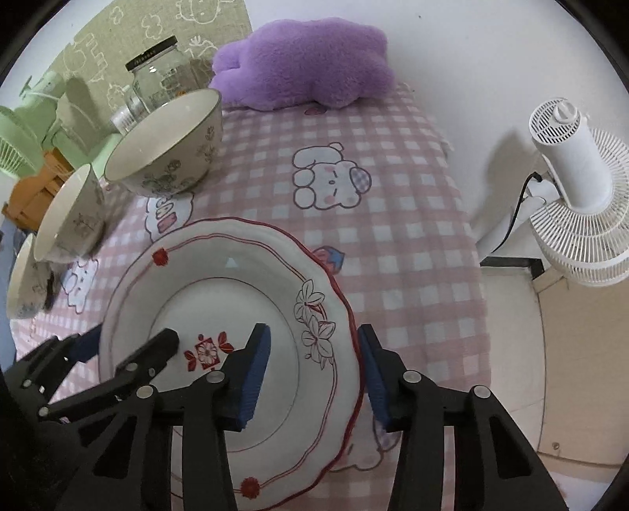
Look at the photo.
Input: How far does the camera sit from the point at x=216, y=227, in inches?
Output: ~5.3 in
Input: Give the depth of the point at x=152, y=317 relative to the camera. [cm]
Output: ~13.9 cm
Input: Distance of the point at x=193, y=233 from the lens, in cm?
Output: ~13.8 cm
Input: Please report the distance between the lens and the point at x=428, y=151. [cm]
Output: ~18.9 cm
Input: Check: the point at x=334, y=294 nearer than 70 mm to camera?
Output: No
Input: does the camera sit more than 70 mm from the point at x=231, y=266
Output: Yes
